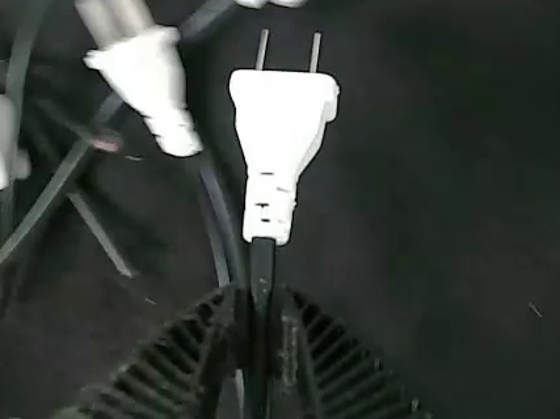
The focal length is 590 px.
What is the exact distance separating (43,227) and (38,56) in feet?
0.191

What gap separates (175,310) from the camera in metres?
0.218

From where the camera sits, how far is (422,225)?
0.202m

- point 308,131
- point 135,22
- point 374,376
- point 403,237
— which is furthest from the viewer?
point 403,237

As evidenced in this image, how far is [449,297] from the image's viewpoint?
208 millimetres

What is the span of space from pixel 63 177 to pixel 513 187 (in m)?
0.151

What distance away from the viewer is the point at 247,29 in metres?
0.190

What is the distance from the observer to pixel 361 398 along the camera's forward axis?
95mm

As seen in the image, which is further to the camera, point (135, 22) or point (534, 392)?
point (534, 392)

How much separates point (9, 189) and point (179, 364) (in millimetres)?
128

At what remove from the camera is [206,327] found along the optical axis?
0.114 m

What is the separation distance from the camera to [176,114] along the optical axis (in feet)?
0.614

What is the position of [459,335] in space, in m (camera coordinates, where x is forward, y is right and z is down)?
(0.212, 0.065, 0.046)

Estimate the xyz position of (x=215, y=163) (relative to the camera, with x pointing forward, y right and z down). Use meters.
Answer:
(0.202, -0.022, -0.016)

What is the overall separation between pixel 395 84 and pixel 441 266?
0.065 m

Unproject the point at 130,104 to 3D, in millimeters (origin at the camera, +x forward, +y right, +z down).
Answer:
(199, -49, -35)

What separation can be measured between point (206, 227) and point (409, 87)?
3.27 inches

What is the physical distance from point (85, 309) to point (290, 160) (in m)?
0.122

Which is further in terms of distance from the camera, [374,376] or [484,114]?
[484,114]

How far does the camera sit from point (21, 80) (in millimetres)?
199

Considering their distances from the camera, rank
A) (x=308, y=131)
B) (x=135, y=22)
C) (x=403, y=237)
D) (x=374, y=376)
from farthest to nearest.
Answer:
(x=403, y=237) > (x=135, y=22) > (x=308, y=131) > (x=374, y=376)

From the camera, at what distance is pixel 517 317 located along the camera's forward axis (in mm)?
208

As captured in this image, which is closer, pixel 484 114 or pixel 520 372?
pixel 484 114
